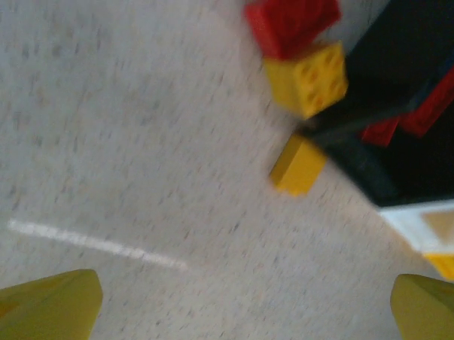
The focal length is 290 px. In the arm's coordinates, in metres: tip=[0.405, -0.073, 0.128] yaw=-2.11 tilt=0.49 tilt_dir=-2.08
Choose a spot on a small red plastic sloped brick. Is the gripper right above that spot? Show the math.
Small red plastic sloped brick: at (284, 25)
Where the gripper would land: (160, 162)
Gap right in the image ≈ 0.073 m
Gap up in the image ≈ 0.077 m
Image right, in the arm's axes = (cos(yaw), sin(yaw)) = (cos(-2.11), sin(-2.11)) = (-0.513, -0.858)
Image up, in the arm's axes = (-sin(yaw), cos(yaw)) = (0.858, -0.513)
Move = gap right × image right + gap up × image up = 0.073 × (-0.513, -0.858) + 0.077 × (0.858, -0.513) = (0.029, -0.102) m
Target = tip + move = (0.405, -0.073) + (0.029, -0.102) = (0.434, -0.175) m
Length of the move = √(0.029² + (-0.102)²) = 0.106 m
Lined up (within 0.02 m)? 0.106 ≥ 0.02, so no
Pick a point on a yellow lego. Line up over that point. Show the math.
Yellow lego: at (309, 83)
Where the gripper would land: (160, 162)
Gap right in the image ≈ 0.080 m
Gap up in the image ≈ 0.048 m
Image right, in the arm's axes = (cos(yaw), sin(yaw)) = (cos(-2.11), sin(-2.11)) = (-0.513, -0.858)
Image up, in the arm's axes = (-sin(yaw), cos(yaw)) = (0.858, -0.513)
Move = gap right × image right + gap up × image up = 0.080 × (-0.513, -0.858) + 0.048 × (0.858, -0.513) = (0.000, -0.093) m
Target = tip + move = (0.405, -0.073) + (0.000, -0.093) = (0.405, -0.166) m
Length of the move = √(0.000² + (-0.093)²) = 0.093 m
Lined up before the move (within 0.02 m)? 0.093 ≥ 0.02, so no
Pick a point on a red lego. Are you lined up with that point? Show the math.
Red lego: at (379, 133)
Where the gripper would land: (160, 162)
Gap right in the image ≈ 0.162 m
Gap up in the image ≈ 0.004 m
Image right, in the arm's axes = (cos(yaw), sin(yaw)) = (cos(-2.11), sin(-2.11)) = (-0.513, -0.858)
Image up, in the arm's axes = (-sin(yaw), cos(yaw)) = (0.858, -0.513)
Move = gap right × image right + gap up × image up = 0.162 × (-0.513, -0.858) + 0.004 × (0.858, -0.513) = (-0.080, -0.141) m
Target = tip + move = (0.405, -0.073) + (-0.080, -0.141) = (0.325, -0.214) m
Length of the move = √((-0.080)² + (-0.141)²) = 0.162 m
Lined up (within 0.02 m)? 0.162 ≥ 0.02, so no
